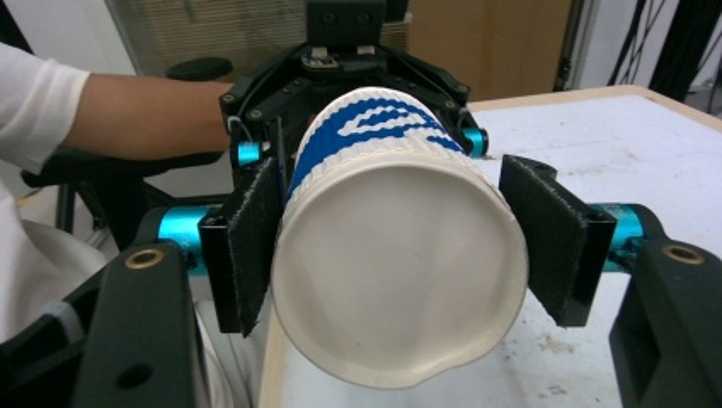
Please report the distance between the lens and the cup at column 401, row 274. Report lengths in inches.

Close to 3.3 in.

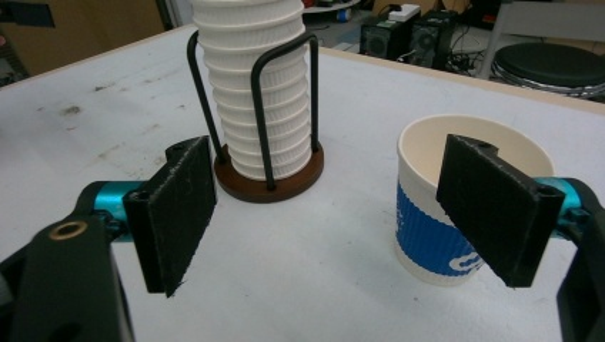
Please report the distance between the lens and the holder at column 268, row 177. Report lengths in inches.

Close to 10.1 in.

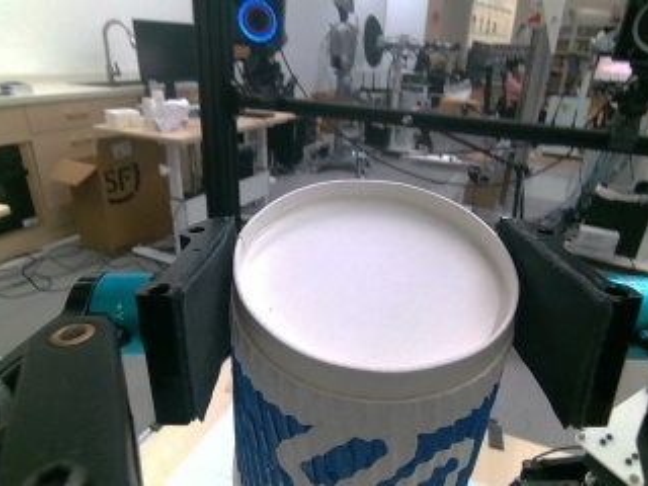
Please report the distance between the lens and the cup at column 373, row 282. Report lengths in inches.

Close to 3.6 in.

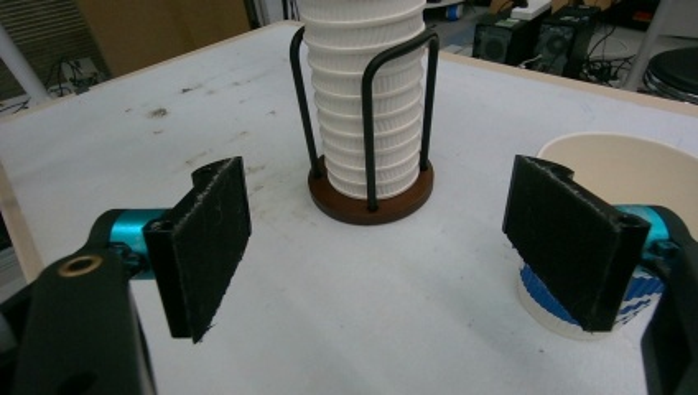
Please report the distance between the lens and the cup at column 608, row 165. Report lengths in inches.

Close to 7.4 in.

